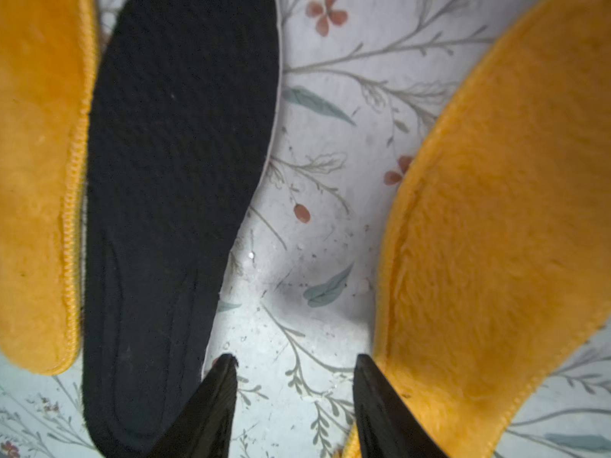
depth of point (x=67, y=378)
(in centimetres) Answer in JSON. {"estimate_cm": 14.9}
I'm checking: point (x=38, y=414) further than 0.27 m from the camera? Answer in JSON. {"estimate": false}
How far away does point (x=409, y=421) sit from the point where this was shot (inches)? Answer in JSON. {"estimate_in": 2.7}
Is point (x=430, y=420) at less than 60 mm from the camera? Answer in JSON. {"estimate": false}
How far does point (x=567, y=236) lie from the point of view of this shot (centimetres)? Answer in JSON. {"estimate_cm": 9.2}
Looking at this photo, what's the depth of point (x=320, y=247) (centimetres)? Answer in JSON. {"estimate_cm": 11.1}
